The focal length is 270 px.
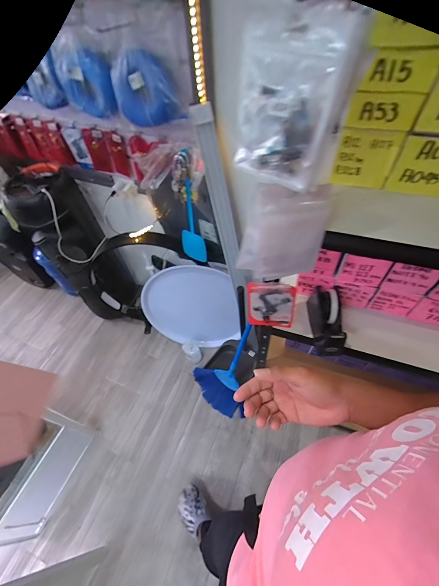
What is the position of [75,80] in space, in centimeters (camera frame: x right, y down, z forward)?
(-39.2, -57.7, 74.4)

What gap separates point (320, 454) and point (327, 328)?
14.28 inches

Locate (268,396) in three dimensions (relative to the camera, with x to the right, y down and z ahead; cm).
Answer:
(7.4, 15.7, 41.5)

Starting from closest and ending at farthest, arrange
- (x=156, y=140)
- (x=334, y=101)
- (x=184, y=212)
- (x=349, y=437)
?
1. (x=334, y=101)
2. (x=349, y=437)
3. (x=156, y=140)
4. (x=184, y=212)

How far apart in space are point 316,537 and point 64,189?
118.8 cm

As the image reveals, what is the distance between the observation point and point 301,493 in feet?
0.865

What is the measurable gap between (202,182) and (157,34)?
355mm

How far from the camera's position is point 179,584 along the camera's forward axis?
1.026 meters

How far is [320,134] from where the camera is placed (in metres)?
0.280

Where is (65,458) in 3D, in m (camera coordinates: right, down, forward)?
(-0.680, 0.727, 1.207)

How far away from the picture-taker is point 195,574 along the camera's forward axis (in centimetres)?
103.1

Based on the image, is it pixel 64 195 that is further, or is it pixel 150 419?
pixel 150 419

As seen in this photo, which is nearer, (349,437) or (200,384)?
(349,437)

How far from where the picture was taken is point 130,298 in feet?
5.694

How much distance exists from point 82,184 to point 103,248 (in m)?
0.274

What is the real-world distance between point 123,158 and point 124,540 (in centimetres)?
149.0

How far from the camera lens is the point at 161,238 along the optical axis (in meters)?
1.179

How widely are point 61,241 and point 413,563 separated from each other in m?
1.275

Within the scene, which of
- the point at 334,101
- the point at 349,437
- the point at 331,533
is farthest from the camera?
the point at 349,437

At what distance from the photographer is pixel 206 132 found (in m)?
0.752

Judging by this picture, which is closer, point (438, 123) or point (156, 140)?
point (438, 123)

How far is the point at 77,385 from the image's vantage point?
56.27 inches

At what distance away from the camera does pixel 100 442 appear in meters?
1.287
